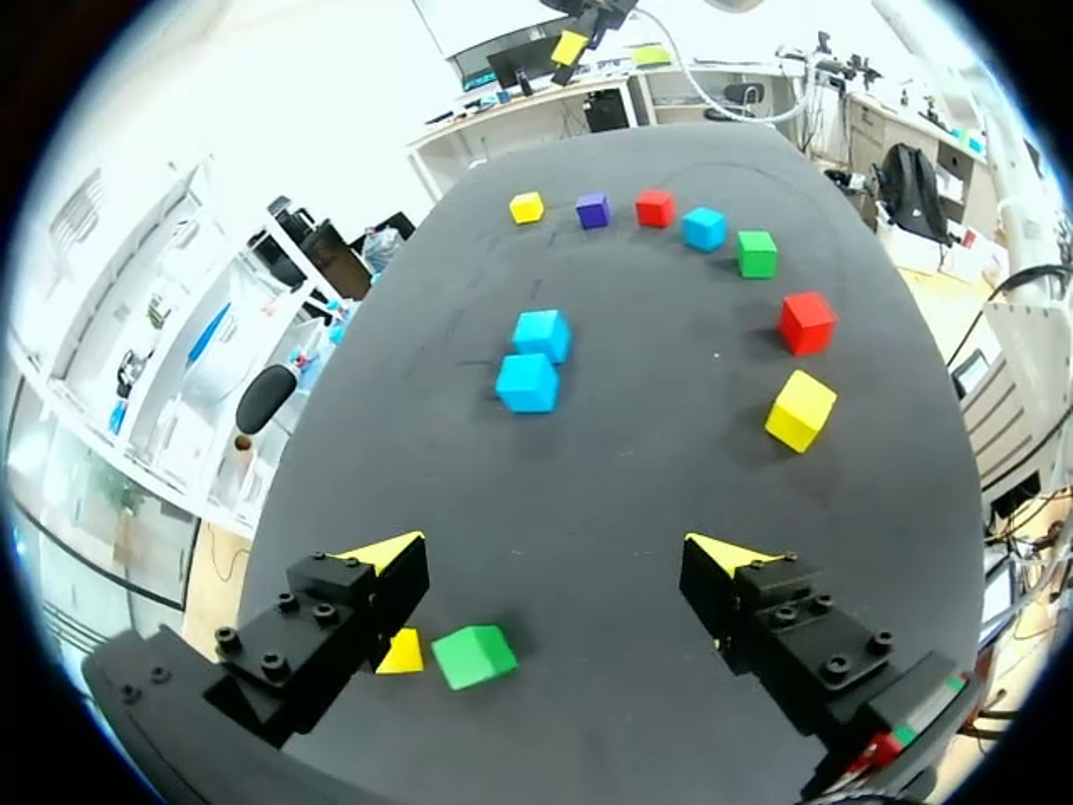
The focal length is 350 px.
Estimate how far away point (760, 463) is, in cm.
18.0
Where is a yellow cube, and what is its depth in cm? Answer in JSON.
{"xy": [802, 406], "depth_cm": 15.8}
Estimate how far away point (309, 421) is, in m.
0.35
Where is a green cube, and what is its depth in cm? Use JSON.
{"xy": [475, 654], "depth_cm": 14.6}
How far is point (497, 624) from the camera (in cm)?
18.0
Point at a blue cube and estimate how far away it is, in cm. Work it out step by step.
Pixel: (527, 384)
Opposite edges: (497, 384), (557, 384)
Apparent size = 557 − 497 = 60 px
True size ≈ 4.1 cm
Depth = focal length × true size / apparent size = 350 × 4.1 / 60 = 23.9 cm
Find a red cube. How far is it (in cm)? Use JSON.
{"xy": [807, 326], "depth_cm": 18.1}
